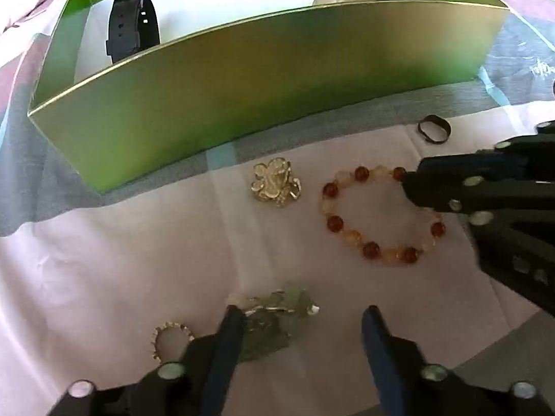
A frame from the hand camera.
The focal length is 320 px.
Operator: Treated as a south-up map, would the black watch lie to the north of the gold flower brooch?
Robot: no
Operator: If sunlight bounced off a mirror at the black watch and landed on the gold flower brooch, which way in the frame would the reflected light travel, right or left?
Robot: right
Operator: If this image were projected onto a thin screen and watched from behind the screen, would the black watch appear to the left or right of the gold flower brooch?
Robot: right
